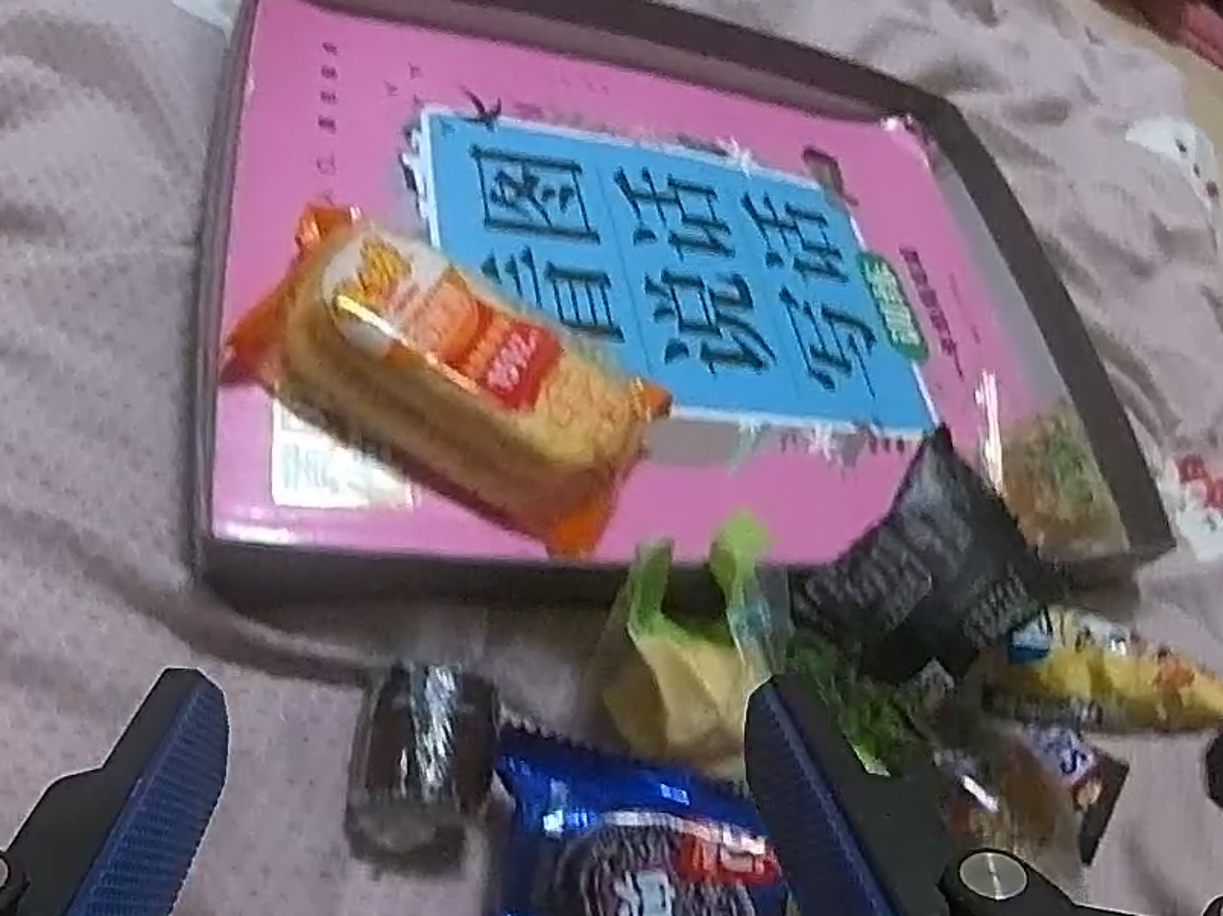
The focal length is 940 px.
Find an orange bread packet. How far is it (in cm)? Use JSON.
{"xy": [374, 330], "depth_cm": 20.4}
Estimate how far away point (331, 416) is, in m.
0.217
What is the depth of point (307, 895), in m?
0.158
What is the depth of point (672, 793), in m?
0.167
